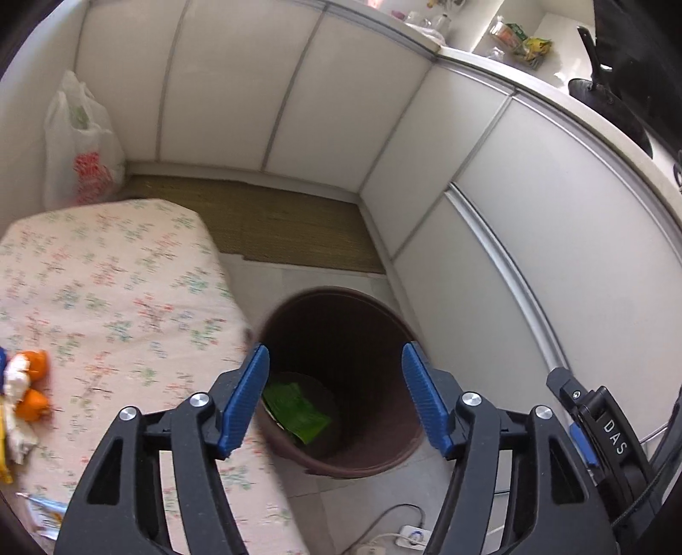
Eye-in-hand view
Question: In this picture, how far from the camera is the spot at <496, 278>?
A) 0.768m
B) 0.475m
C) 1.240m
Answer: B

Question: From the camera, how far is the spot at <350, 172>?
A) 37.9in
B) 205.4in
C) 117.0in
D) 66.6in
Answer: A

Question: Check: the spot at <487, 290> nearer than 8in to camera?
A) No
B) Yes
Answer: A

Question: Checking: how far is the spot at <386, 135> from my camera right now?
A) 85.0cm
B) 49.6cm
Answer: A

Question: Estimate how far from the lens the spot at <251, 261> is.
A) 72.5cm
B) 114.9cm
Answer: A

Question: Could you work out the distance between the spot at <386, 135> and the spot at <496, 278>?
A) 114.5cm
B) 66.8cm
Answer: B

